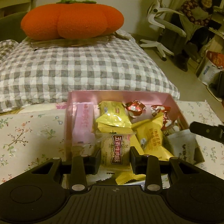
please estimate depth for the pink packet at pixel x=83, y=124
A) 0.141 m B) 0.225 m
B)
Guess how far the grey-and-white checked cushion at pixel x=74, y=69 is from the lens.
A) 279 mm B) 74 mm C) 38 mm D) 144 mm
A)
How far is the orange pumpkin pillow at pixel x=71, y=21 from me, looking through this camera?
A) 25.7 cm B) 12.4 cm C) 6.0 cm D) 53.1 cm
A)
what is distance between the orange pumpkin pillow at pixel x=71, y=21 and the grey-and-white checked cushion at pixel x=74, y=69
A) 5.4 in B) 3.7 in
A)
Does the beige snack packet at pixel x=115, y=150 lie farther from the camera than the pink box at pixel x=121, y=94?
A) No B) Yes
A)
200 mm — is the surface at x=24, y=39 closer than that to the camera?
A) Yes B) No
B)
